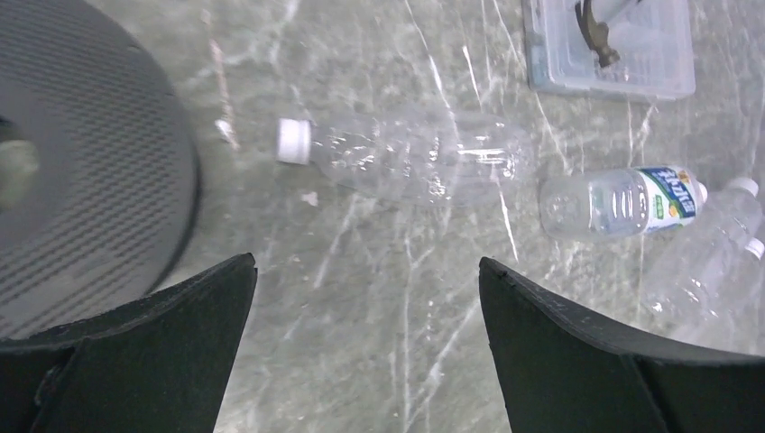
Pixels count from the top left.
Reading the image from its right edge, does the black round disc come later than the cap @ (x=293, y=151)?
=> Yes
If the black round disc and the bottle @ (x=606, y=205) were packed in a box in reverse order from how the photo shows them, which side would the bottle @ (x=606, y=205) be on, right or left?
=> Left
Would the bottle @ (x=606, y=205) have to shift left in the image to move horizontally toward the cap @ (x=293, y=151)?
=> Yes
If someone said the bottle @ (x=606, y=205) is farther from the camera than the black round disc, would they be wrong or right?
=> Right
